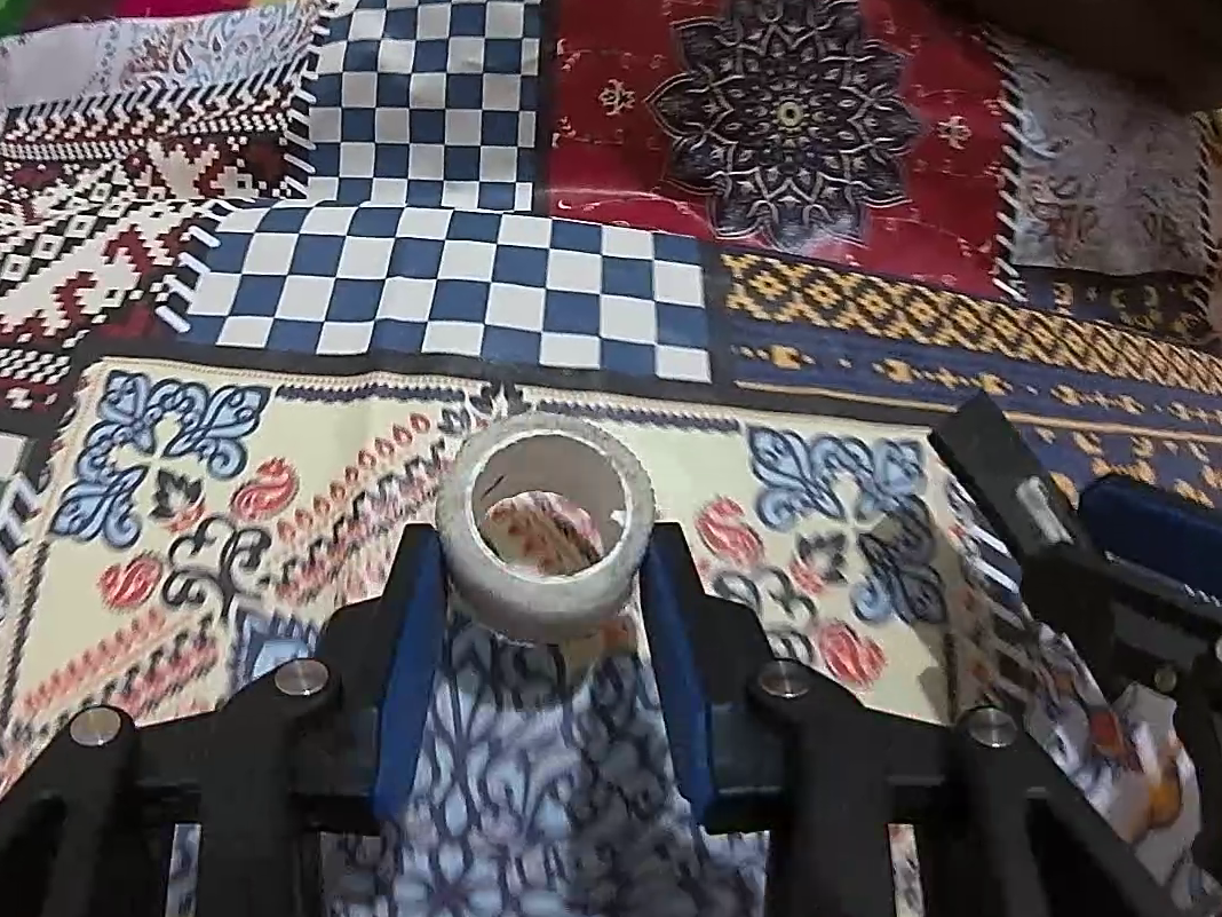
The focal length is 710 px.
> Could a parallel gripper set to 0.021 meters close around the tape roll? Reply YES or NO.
NO
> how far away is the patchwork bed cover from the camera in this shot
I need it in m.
0.169 meters
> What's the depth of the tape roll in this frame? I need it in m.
0.124 meters
